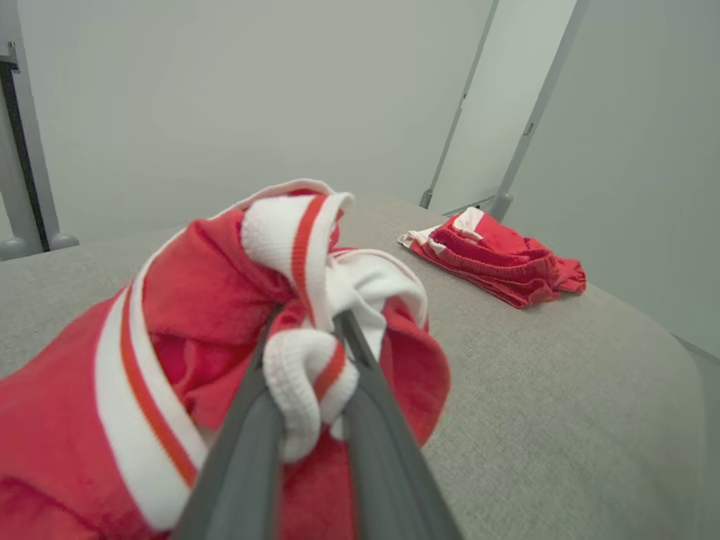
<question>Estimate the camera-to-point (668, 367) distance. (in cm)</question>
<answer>37.1 centimetres</answer>
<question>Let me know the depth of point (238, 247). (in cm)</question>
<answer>9.6 centimetres</answer>
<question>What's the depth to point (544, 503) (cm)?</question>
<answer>21.1 centimetres</answer>
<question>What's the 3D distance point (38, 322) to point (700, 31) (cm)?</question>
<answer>126.1 centimetres</answer>
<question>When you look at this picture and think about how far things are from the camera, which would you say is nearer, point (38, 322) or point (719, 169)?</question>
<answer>point (38, 322)</answer>
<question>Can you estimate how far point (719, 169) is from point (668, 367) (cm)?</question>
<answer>77.4 centimetres</answer>
